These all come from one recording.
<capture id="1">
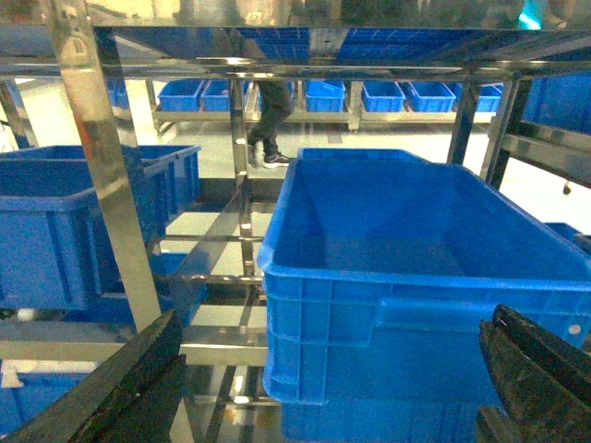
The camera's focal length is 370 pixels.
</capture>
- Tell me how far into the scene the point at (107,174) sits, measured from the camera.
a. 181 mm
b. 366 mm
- b
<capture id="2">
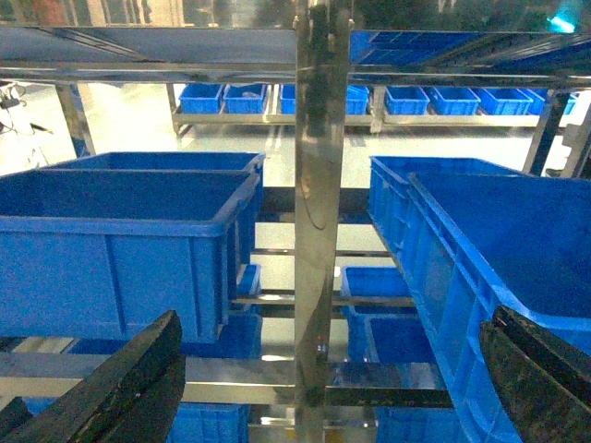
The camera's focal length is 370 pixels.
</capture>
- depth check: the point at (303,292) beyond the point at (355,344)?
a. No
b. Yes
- a
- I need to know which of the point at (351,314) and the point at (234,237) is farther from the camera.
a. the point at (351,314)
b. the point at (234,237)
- a
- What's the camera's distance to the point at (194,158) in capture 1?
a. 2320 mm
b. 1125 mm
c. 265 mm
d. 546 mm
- b
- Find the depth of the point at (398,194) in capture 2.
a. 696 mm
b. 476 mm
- a
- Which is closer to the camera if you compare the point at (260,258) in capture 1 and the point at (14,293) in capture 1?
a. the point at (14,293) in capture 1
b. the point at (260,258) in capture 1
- b
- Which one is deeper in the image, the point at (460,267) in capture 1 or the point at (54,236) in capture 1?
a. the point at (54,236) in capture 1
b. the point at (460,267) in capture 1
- b
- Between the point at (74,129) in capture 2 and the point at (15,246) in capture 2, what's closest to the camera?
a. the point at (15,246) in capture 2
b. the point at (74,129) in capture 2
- a
